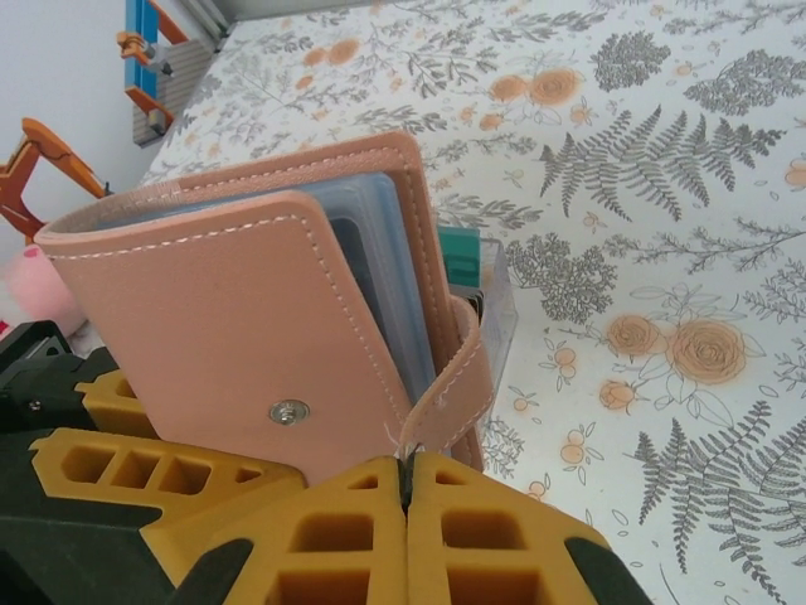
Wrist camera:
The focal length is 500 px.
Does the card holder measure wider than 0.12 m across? nope
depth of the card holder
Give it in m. approx. 0.099 m
